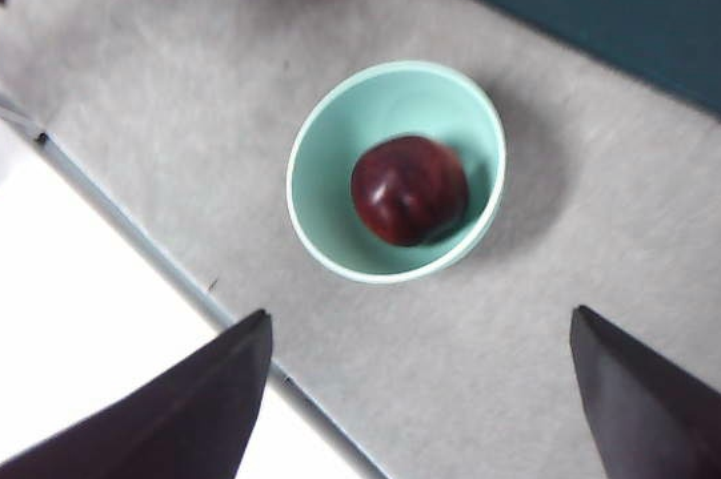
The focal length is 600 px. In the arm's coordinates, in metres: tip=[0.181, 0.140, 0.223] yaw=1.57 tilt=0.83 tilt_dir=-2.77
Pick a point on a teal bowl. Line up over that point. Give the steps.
Teal bowl: at (404, 97)
Going straight down, the gripper lands at: (566, 387)
Offset right in the image ~ -0.068 m
Offset up in the image ~ 0.150 m
Image right, in the arm's axes = (cos(yaw), sin(yaw)) = (cos(1.57), sin(1.57)) = (0.001, 1.000)
Image up, in the arm's axes = (-sin(yaw), cos(yaw)) = (-1.000, 0.001)
Move = offset right * image right + offset up * image up = -0.068 * (0.001, 1.000) + 0.150 * (-1.000, 0.001) = (-0.150, -0.068) m
Goal = tip + move = (0.181, 0.140) + (-0.150, -0.068) = (0.031, 0.072) m
Length of the move = sqrt((-0.150)**2 + (-0.068)**2) = 0.165 m
Lined up before the move (within 0.02 m)? 0.165 >= 0.02, so no
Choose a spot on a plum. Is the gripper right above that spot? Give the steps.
Plum: at (407, 181)
Going straight down, the gripper lands at: (566, 387)
Offset right in the image ~ -0.061 m
Offset up in the image ~ 0.094 m
Image right, in the arm's axes = (cos(yaw), sin(yaw)) = (cos(1.57), sin(1.57)) = (0.001, 1.000)
Image up, in the arm's axes = (-sin(yaw), cos(yaw)) = (-1.000, 0.001)
Move = offset right * image right + offset up * image up = -0.061 * (0.001, 1.000) + 0.094 * (-1.000, 0.001) = (-0.094, -0.061) m
Goal = tip + move = (0.181, 0.140) + (-0.094, -0.061) = (0.087, 0.079) m
Length of the move = sqrt((-0.094)**2 + (-0.061)**2) = 0.112 m
Lined up (within 0.02 m)? 0.112 >= 0.02, so no
